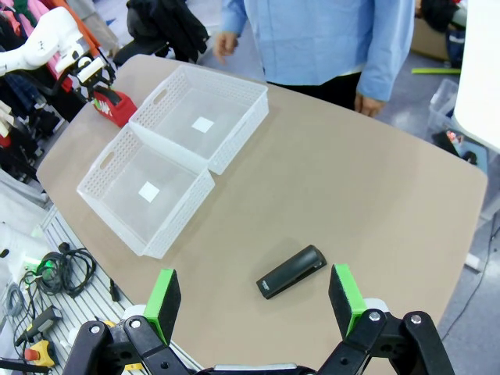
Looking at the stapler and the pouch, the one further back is the pouch.
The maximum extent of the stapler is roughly 11.5 cm.
